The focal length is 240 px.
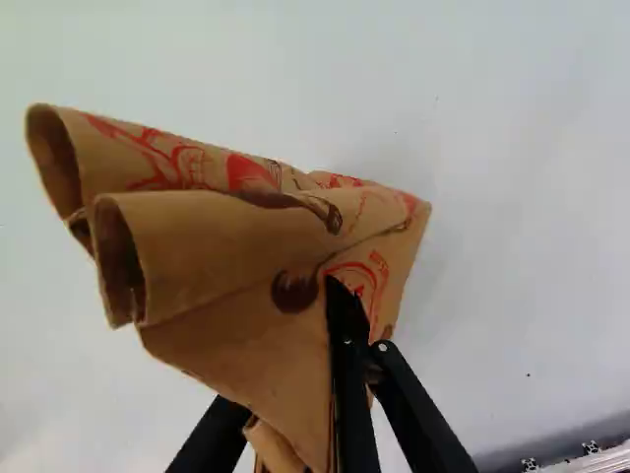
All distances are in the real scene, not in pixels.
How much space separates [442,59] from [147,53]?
1.627ft

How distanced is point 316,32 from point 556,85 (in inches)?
13.65

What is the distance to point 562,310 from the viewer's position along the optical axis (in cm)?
36.2

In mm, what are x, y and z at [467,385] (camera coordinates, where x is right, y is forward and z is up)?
(259, 419, -253)

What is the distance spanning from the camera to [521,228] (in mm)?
352

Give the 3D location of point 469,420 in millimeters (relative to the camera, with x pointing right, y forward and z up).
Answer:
(274, 433, -328)

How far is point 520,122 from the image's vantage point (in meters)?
0.323

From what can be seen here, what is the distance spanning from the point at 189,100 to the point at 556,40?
561 millimetres

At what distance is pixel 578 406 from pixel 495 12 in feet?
2.090

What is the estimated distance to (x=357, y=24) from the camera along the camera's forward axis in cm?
33.6

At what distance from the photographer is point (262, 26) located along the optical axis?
36.2 cm

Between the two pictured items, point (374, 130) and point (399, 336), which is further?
point (399, 336)

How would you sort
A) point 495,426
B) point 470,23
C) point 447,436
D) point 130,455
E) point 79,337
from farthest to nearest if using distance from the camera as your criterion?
point 130,455
point 79,337
point 495,426
point 470,23
point 447,436

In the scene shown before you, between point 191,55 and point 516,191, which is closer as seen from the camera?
point 516,191

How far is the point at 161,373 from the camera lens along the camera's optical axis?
57.8cm

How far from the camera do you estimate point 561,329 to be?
36.8 centimetres

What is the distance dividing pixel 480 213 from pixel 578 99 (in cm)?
19.1

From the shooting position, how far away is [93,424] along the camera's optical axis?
0.704 m

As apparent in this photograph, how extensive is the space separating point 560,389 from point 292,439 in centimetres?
54.7

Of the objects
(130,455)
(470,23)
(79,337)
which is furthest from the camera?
(130,455)

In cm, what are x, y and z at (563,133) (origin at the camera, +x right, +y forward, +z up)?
(33.4, 31.5, 15.7)

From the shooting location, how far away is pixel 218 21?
14.70 inches

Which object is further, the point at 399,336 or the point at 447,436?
the point at 399,336
